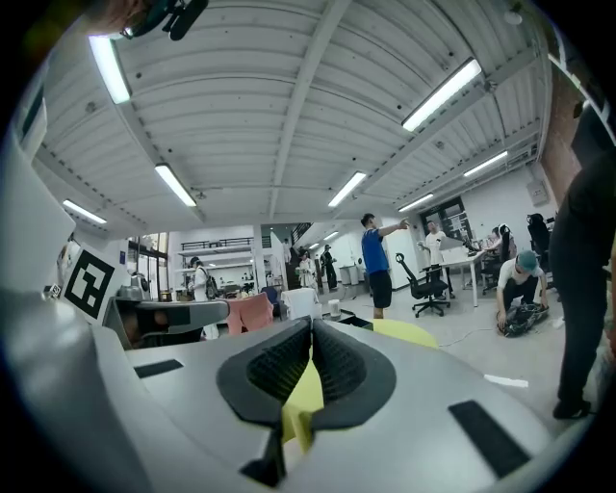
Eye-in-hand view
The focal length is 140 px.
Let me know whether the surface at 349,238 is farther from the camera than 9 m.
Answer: No
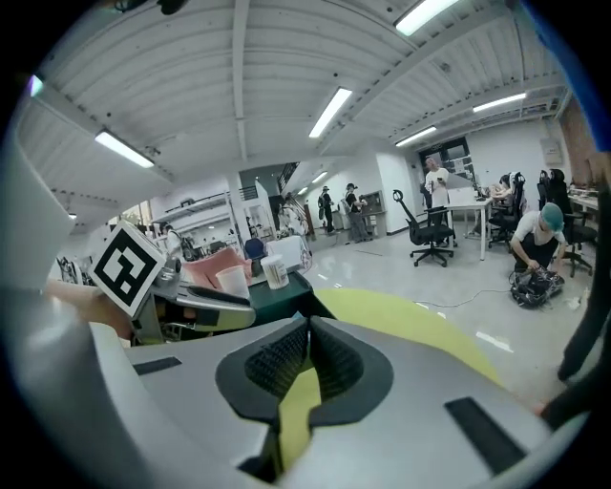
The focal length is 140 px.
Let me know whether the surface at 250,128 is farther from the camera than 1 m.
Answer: Yes
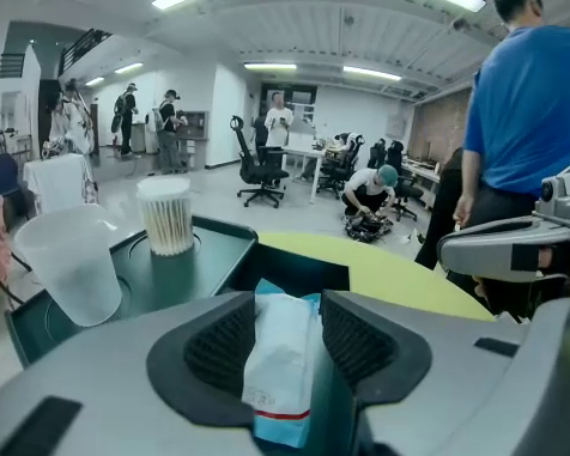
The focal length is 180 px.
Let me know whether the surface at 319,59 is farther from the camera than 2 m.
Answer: Yes
